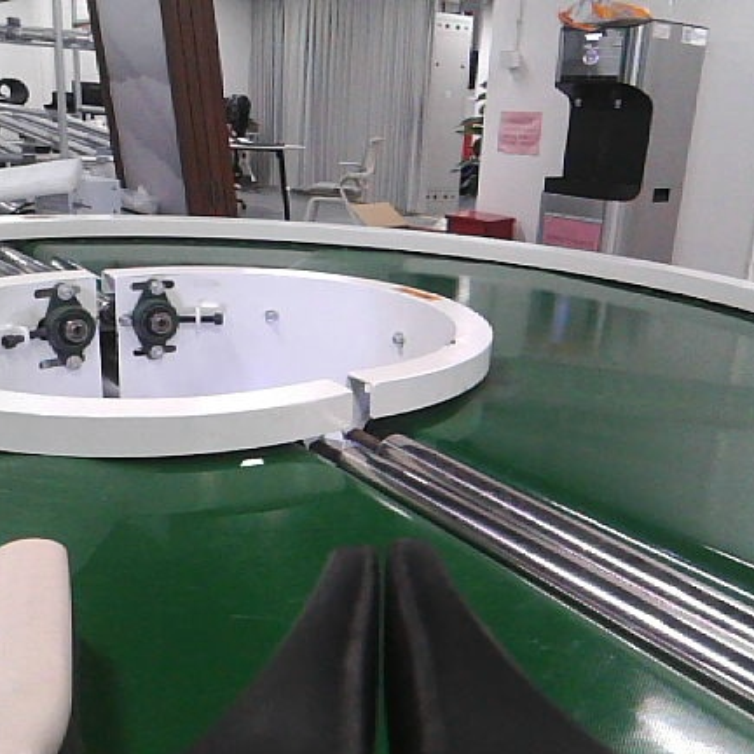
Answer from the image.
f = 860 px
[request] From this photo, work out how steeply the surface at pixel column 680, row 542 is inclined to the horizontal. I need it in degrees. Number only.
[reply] 0
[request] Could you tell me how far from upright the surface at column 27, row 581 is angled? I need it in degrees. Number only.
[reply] 88
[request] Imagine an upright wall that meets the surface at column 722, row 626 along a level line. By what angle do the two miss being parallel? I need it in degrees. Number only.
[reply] 90
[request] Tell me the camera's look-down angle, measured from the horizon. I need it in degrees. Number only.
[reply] 17
